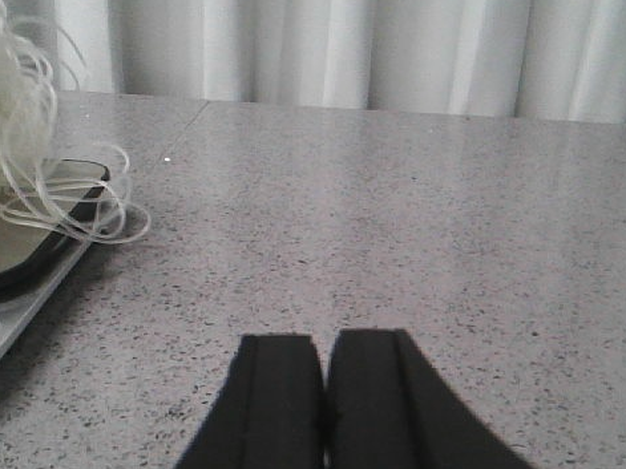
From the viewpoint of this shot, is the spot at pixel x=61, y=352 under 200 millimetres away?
nope
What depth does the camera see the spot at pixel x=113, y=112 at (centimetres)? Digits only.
64.8
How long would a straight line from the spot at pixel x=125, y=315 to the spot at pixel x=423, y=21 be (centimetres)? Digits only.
49.6
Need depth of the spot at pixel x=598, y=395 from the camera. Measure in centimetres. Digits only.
27.9
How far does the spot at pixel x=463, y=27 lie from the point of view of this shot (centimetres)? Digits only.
67.4
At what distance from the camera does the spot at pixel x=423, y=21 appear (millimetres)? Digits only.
682
